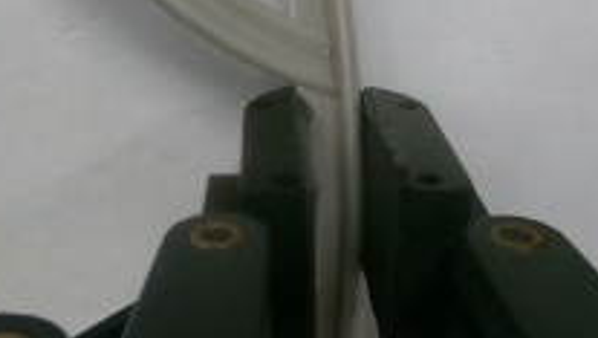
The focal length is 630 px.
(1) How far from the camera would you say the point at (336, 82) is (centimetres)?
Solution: 9.2 centimetres
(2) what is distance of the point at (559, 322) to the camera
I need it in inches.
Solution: 2.2 inches
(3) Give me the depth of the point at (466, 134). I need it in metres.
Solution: 0.105 metres
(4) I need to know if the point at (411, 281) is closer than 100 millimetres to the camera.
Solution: yes
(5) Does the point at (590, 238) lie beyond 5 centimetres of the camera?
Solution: yes
